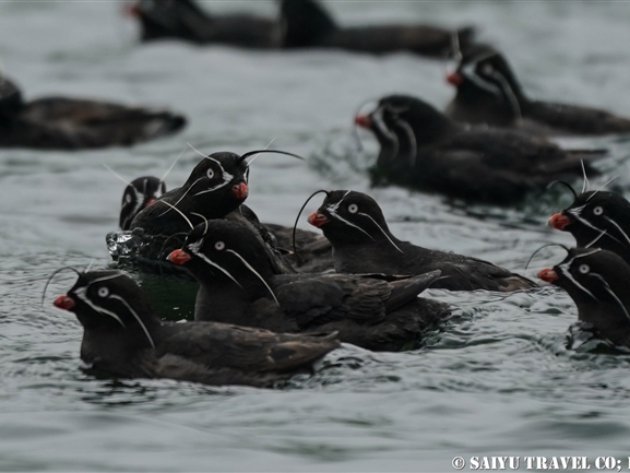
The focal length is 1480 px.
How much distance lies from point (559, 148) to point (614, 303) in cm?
575

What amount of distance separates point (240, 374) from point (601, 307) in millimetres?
2474

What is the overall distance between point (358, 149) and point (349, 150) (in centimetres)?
10

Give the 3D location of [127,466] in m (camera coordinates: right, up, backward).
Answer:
(-1.00, -1.23, -7.90)

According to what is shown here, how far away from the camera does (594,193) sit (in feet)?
36.4

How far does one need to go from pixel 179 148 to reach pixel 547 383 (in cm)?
999

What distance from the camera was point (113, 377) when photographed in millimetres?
8973

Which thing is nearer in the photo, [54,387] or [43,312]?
[54,387]

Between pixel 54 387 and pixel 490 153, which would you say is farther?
pixel 490 153

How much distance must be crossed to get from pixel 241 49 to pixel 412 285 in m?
15.0

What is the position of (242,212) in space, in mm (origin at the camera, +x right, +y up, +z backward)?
(-566, 189, -11639)

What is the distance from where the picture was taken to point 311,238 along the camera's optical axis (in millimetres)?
12328

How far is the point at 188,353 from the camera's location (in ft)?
29.0

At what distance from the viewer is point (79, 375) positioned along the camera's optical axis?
907 centimetres

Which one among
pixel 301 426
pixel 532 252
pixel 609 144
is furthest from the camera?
pixel 609 144

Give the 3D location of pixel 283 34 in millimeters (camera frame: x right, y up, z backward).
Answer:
(-510, 3255, -23889)

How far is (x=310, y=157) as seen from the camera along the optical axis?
56.7 feet

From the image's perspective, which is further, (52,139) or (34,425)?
(52,139)

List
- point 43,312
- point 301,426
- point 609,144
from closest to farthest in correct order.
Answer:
1. point 301,426
2. point 43,312
3. point 609,144

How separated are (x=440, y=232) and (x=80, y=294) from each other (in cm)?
543

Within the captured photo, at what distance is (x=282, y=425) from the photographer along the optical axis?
27.4ft

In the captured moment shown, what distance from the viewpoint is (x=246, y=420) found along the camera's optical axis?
331 inches

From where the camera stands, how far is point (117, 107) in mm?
18601
